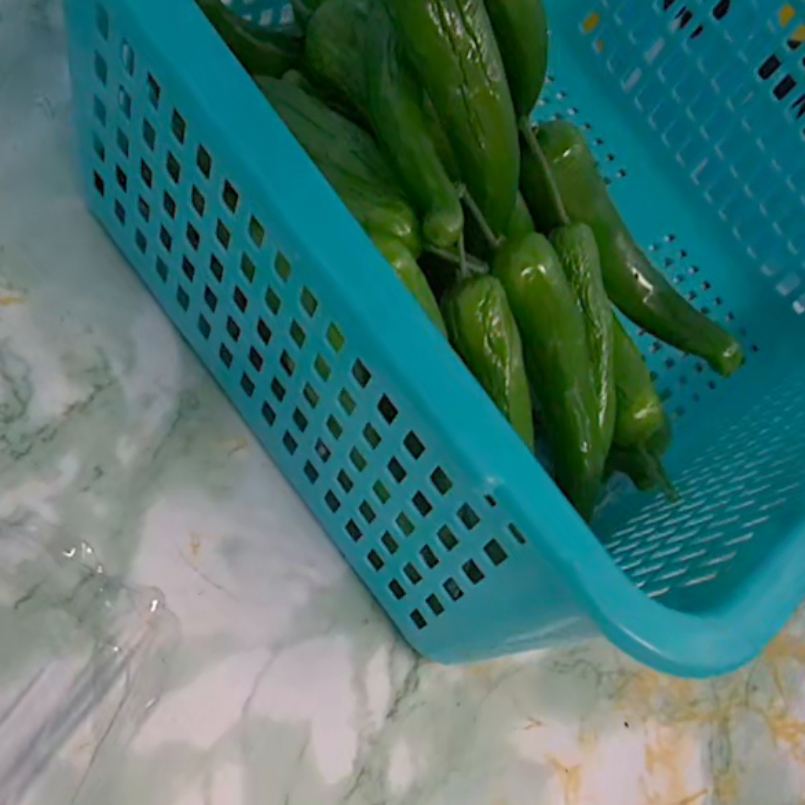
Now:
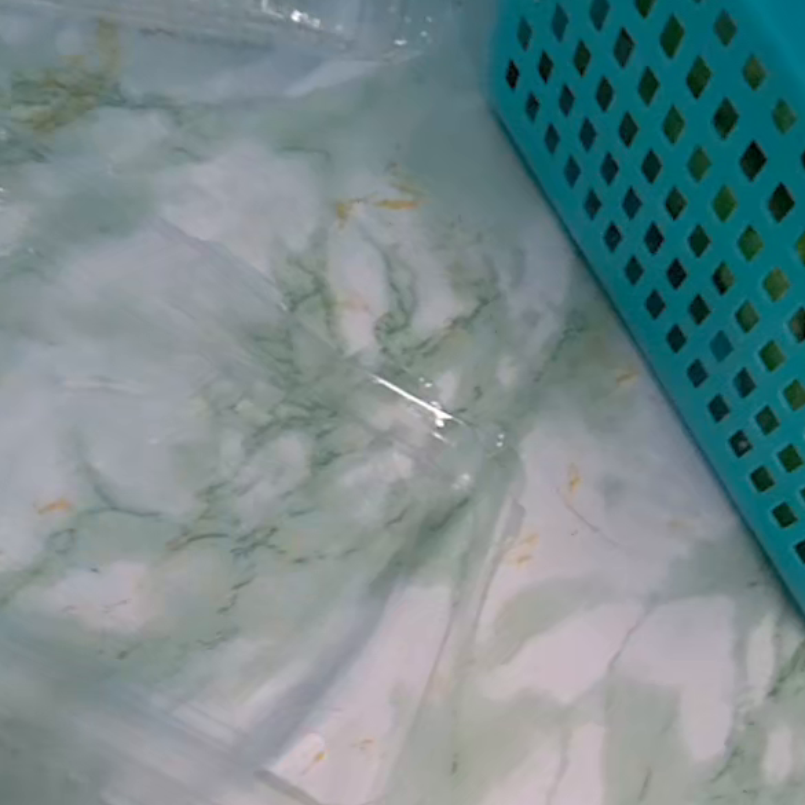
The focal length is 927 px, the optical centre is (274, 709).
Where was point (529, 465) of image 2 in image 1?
[152, 537]
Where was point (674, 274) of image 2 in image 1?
[255, 359]
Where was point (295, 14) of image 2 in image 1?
out of view
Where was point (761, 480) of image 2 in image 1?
[353, 531]
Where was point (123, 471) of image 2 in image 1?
out of view
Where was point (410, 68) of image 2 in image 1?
[6, 174]
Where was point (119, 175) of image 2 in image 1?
out of view
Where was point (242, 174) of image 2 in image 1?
out of view
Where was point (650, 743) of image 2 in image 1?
[283, 774]
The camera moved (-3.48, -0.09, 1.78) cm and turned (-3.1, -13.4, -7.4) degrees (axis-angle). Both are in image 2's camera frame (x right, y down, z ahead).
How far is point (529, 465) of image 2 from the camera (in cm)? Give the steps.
In image 1: (152, 537)
Lens distortion: small, but non-square pixels can throw off triangulation
Depth ~ 25.2 cm
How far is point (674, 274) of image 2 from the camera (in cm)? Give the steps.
In image 1: (255, 359)
Lens distortion: small, but non-square pixels can throw off triangulation
Depth ~ 23.6 cm
